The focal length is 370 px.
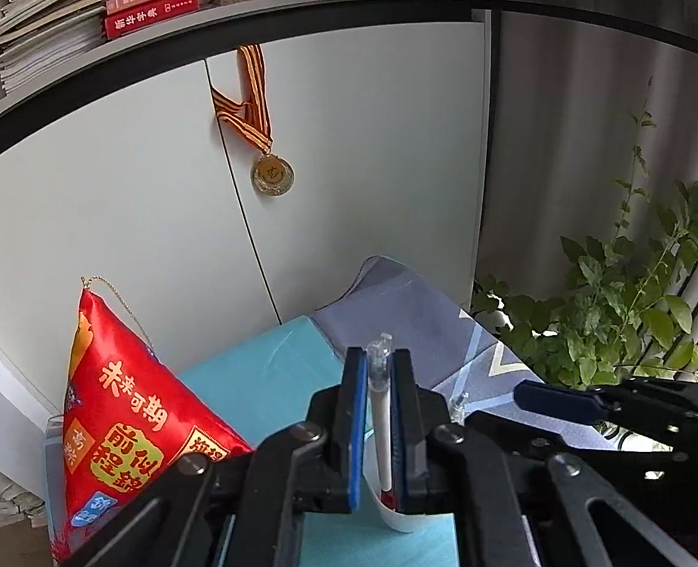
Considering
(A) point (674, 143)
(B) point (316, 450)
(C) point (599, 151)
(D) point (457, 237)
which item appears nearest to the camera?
(B) point (316, 450)

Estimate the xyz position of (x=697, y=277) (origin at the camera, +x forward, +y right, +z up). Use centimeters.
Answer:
(45.6, 63.4, 0.1)

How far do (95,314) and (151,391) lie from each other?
0.250 ft

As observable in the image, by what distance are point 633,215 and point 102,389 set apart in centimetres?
79.2

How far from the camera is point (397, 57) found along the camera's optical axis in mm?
526

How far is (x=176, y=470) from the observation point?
68 millimetres

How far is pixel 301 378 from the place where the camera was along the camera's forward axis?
395mm

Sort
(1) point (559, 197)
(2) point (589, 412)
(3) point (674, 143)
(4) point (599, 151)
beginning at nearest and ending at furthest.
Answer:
1. (2) point (589, 412)
2. (3) point (674, 143)
3. (4) point (599, 151)
4. (1) point (559, 197)

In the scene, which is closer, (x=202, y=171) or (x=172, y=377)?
(x=172, y=377)

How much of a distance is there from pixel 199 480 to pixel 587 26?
76.2 cm

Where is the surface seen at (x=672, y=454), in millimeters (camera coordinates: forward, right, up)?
(88, 118, -67)

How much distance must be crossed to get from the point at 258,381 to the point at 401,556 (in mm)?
237

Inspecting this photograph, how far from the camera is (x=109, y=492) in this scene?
22.7cm

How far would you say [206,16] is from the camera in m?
0.371

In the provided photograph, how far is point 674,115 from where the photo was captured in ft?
1.261

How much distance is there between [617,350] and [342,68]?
0.643 metres

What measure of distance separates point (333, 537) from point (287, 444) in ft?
0.854

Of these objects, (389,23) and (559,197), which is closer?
(389,23)

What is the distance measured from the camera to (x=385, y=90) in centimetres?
55.4

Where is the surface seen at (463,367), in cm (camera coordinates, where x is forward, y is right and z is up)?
(37.7, 12.0, -9.1)

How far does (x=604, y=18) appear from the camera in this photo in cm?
35.2

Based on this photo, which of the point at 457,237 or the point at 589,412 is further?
the point at 457,237

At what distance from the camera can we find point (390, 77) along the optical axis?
0.544 meters
